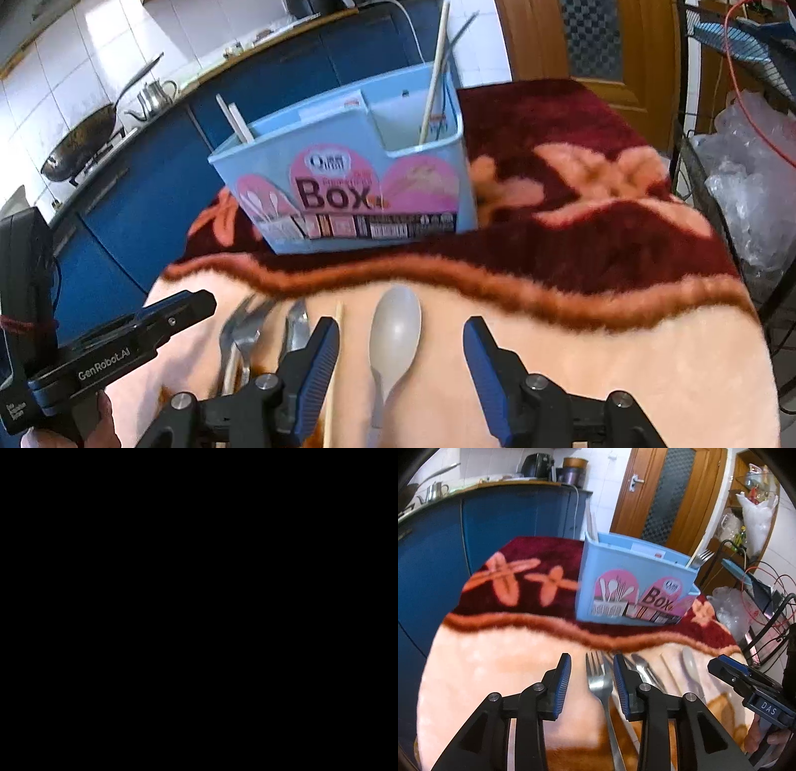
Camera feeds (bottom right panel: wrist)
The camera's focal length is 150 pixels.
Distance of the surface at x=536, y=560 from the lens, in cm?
The depth is 28.7 centimetres.
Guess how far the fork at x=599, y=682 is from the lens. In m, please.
Close to 0.143 metres.
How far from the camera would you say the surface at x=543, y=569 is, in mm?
Looks like 269 millimetres.
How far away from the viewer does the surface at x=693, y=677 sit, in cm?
16.3 centimetres.
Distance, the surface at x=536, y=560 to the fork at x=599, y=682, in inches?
I get 10.3 inches.
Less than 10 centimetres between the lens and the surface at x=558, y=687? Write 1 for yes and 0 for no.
1
